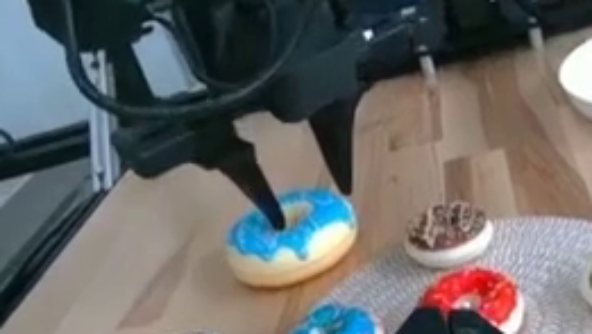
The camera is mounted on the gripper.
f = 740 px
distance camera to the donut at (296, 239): 438 millimetres
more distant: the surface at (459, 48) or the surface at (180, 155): the surface at (459, 48)
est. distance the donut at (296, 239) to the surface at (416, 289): 89 millimetres
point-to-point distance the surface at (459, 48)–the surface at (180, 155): 399 millimetres
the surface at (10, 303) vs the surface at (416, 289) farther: the surface at (10, 303)
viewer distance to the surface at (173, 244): 556 millimetres
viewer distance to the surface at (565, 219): 391 millimetres
